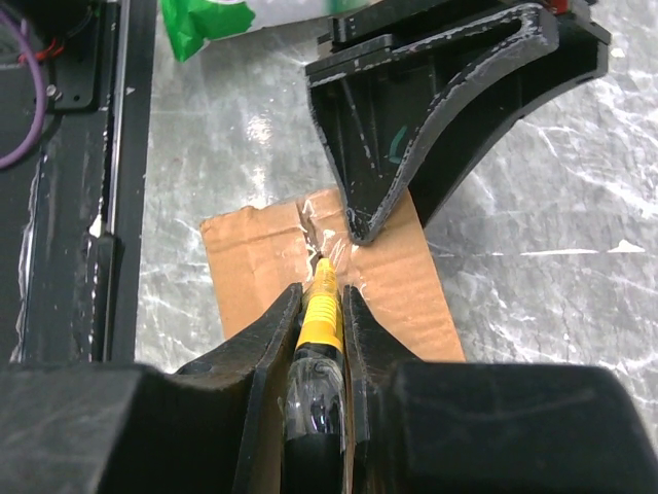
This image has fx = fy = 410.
**Under 7 inches from the camera, the surface at (191, 366)? Write 1 for yes and 0 for no.**
1

**camera to the surface at (121, 34) longer than camera to the surface at (410, 55)? Write 1 for yes and 0 for no.**
1

**Tell me if the surface at (571, 285) is beyond 8 inches from the camera. Write 1 for yes and 0 for no.**
1

**What depth does the camera see the surface at (333, 206) at? A rough figure will do.**
8 inches

**If I drew a straight line from the surface at (571, 285) to the surface at (333, 206), how long would it be? A rough figure will do.**
9 inches

